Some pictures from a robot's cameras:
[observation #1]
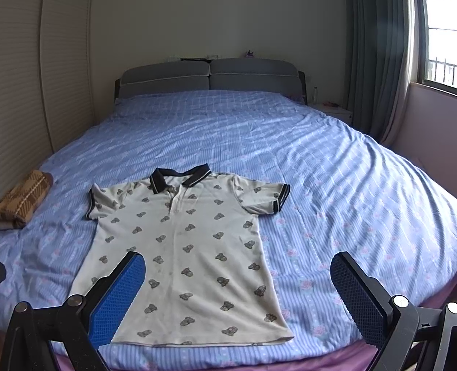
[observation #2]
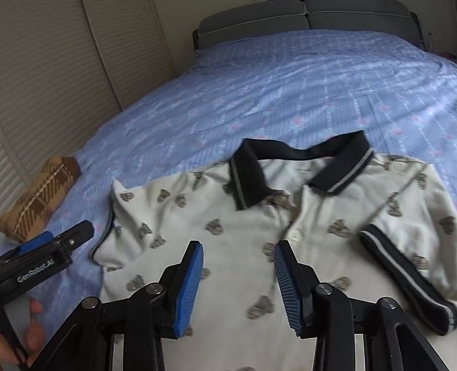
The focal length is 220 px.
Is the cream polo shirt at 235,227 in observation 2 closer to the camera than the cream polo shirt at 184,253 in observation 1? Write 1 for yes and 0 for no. 1
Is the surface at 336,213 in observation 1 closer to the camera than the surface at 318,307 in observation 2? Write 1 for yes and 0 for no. 0
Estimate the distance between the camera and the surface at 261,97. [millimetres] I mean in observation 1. 1685 mm
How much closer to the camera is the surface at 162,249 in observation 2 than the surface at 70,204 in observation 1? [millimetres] 308 mm
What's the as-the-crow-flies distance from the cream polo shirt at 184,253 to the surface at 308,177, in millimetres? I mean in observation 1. 428 mm
